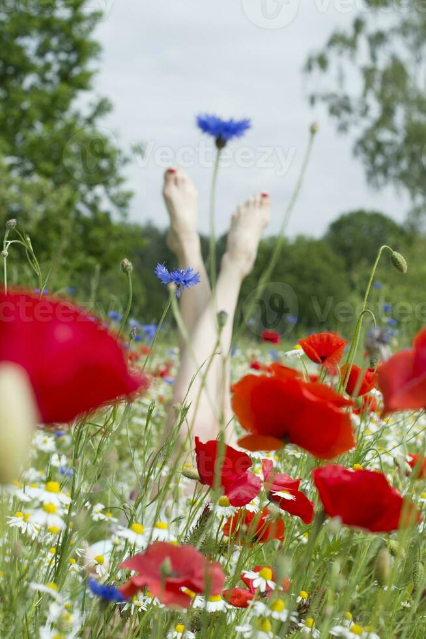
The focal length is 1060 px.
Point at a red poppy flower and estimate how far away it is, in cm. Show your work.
Pixel: (292, 413)
Edges: (233, 395), (353, 433)
Apparent span = sqrt((353 - 233)**2 + (433 - 395)**2) = 126 px
Real span ~ 7.5 cm
Depth = focal length * real span / apparent span = 1060 * 7.5 / 126 = 63.1 cm
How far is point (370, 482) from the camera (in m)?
0.636
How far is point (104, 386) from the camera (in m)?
0.590
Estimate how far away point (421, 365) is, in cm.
61.8
